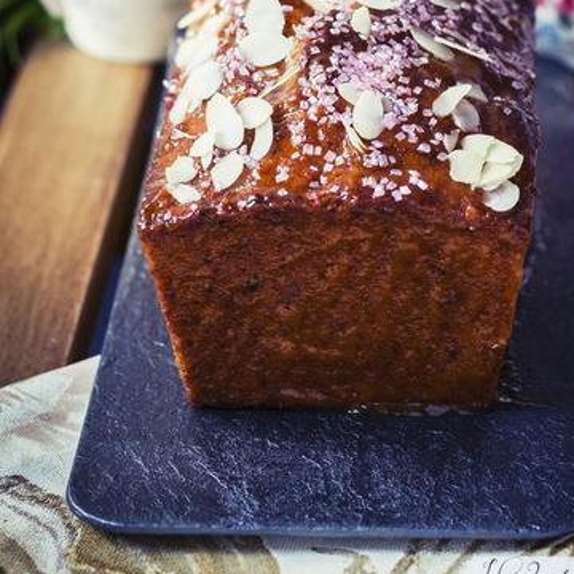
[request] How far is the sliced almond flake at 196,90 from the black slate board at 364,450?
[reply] 10.8 cm.
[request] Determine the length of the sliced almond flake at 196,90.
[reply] 2.0 cm.
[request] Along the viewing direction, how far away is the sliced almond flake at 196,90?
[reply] 51.3 cm.
